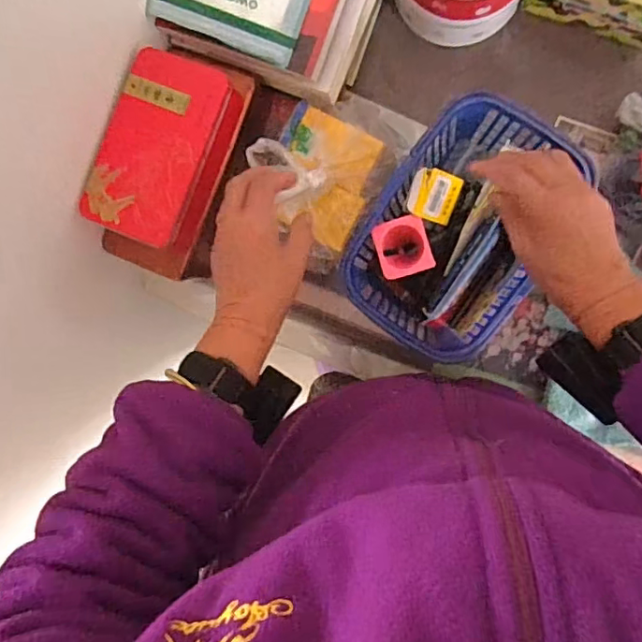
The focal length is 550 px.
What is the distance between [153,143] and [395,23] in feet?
0.975

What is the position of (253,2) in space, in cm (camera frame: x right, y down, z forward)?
(-6.0, -28.2, 48.6)

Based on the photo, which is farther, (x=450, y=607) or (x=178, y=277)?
(x=178, y=277)

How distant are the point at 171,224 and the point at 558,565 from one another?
426 millimetres

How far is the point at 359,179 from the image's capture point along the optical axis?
54.1cm

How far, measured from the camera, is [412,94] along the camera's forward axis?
24.10 inches

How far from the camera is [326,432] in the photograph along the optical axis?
0.416m

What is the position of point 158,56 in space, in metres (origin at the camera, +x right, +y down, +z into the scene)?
(-0.146, -0.238, 0.494)

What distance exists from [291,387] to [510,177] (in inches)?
9.21

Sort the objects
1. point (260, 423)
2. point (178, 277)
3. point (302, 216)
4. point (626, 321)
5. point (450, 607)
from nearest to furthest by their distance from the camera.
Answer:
point (450, 607) → point (626, 321) → point (260, 423) → point (302, 216) → point (178, 277)

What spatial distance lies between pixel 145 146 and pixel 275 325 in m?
0.223

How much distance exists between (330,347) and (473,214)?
0.217 m

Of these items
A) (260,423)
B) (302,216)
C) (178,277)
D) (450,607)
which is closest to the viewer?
(450,607)

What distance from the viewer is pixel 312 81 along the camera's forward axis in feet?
1.669

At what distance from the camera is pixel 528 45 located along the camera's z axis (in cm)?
57.4

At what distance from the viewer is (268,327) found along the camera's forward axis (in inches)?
15.76

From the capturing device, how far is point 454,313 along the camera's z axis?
1.886 ft

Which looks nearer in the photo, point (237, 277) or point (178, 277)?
point (237, 277)

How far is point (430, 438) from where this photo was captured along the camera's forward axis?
34.7cm

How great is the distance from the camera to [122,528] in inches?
12.24

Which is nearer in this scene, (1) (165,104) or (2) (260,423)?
(2) (260,423)

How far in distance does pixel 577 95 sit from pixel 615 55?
4.9 cm

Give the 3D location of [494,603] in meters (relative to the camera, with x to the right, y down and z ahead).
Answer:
(0.056, 0.090, 0.175)
